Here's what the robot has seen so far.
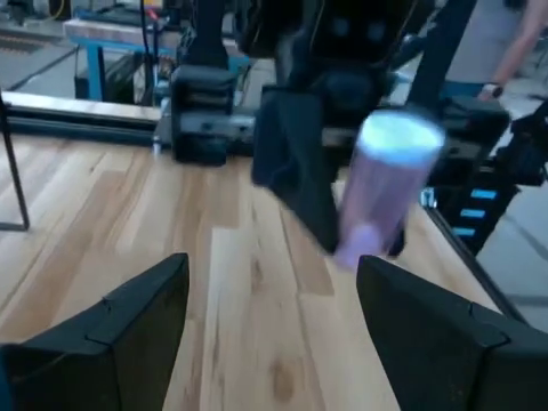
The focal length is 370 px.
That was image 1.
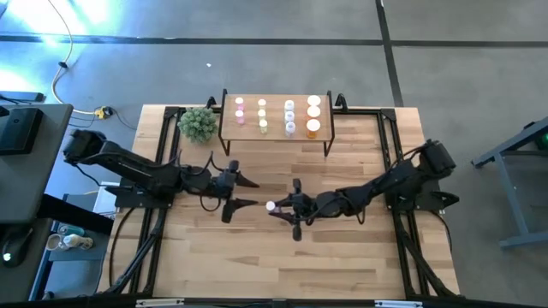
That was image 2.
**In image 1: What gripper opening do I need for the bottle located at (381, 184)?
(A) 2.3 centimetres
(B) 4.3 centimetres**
A

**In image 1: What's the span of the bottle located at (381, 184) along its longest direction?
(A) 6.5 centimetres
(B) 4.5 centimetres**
A

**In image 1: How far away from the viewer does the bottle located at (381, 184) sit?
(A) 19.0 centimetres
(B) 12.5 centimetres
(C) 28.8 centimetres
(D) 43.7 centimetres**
B

